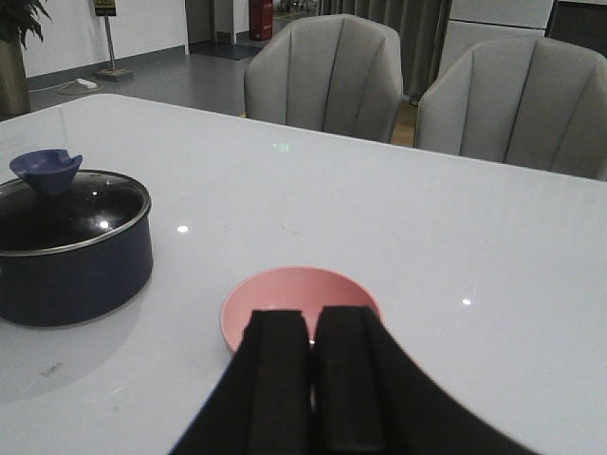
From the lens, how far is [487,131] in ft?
3.98

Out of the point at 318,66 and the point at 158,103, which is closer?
the point at 158,103

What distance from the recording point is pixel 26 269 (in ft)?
1.33

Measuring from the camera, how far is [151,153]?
0.83m

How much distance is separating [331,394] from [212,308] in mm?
411

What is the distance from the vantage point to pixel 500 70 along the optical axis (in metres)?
1.18

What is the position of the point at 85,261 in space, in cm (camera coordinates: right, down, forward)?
(-19.1, 4.0, 41.7)

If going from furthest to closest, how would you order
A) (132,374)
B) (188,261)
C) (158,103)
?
(158,103) → (188,261) → (132,374)

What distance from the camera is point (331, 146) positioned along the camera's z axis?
885 mm

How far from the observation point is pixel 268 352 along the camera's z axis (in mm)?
92

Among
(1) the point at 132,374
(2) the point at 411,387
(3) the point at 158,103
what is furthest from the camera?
(3) the point at 158,103

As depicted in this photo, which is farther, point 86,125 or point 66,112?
point 66,112

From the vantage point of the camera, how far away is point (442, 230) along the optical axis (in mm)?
629

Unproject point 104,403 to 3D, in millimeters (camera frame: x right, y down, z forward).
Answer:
(-156, 148, 374)

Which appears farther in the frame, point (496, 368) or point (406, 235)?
point (406, 235)

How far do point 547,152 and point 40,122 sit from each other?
1143mm

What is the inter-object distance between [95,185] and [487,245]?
18.60 inches

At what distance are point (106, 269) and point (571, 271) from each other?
516mm

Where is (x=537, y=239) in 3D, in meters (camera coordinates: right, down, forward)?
(0.312, 0.030, 0.622)

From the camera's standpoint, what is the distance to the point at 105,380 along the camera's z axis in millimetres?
393

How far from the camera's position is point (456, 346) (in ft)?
1.46

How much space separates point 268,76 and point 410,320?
1.04 metres

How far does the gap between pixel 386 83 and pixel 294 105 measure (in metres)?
0.30
